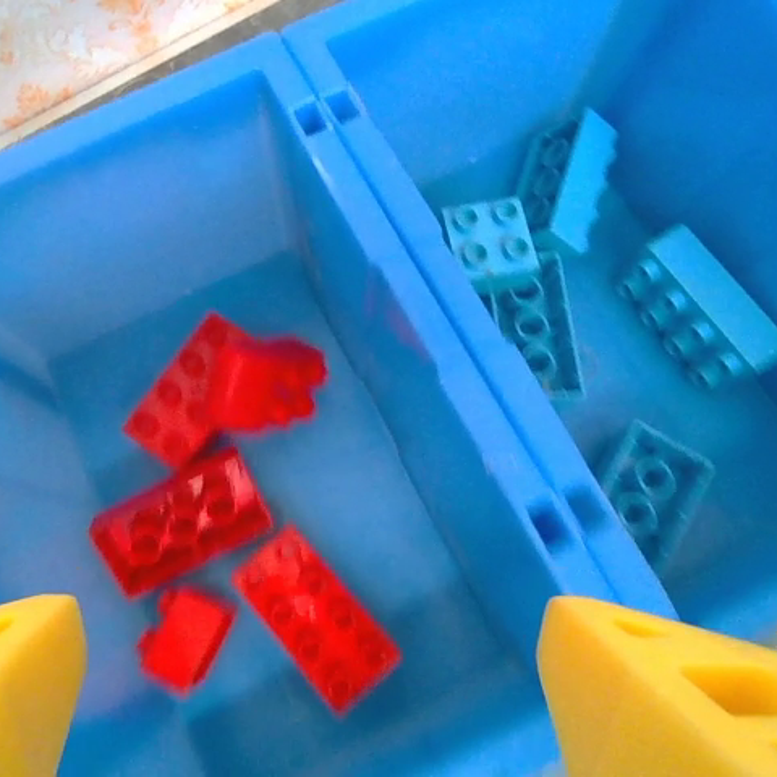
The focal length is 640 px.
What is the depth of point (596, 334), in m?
0.281
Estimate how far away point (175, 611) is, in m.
0.231
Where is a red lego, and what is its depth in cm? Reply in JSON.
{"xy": [332, 638], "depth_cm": 23.7}
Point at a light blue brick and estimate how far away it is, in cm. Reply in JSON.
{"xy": [714, 327], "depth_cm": 24.8}
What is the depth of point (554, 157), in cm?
28.6
